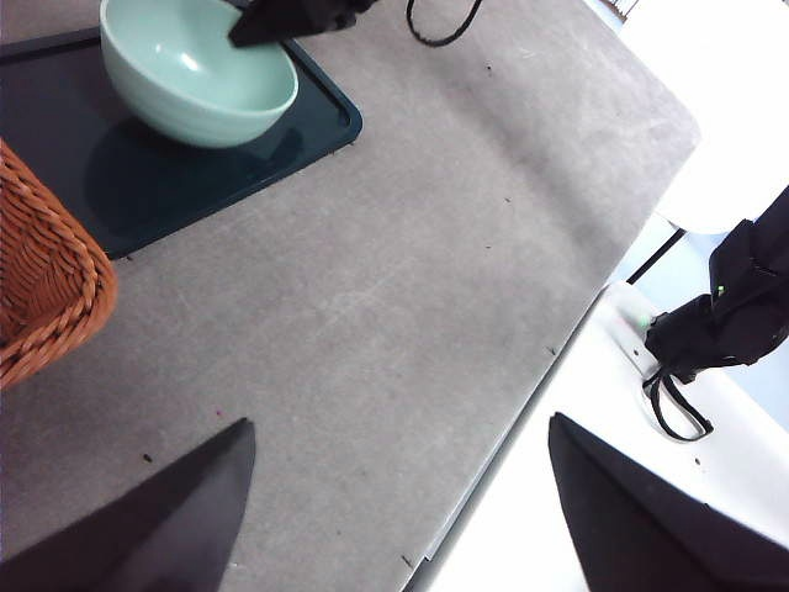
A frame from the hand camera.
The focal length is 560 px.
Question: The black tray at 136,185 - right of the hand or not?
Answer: no

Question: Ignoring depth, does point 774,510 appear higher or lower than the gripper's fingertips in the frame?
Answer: lower

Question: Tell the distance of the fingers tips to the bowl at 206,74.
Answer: 14.8 in

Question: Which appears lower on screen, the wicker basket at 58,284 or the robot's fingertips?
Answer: the robot's fingertips

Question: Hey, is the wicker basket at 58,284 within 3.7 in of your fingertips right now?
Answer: no

